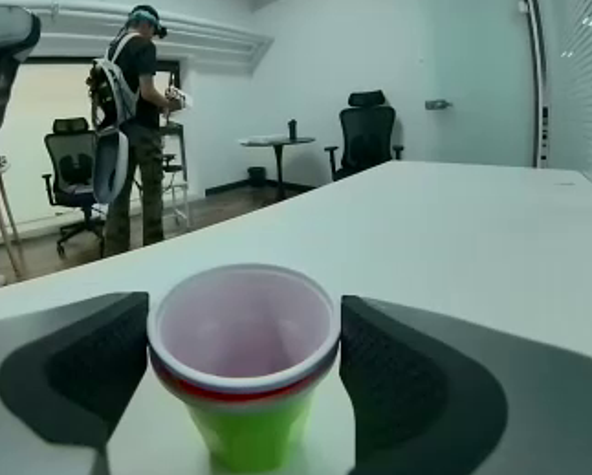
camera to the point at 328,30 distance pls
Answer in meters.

roughly 2.5 m

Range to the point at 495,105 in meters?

roughly 1.9 m

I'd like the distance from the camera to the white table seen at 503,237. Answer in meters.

roughly 0.4 m

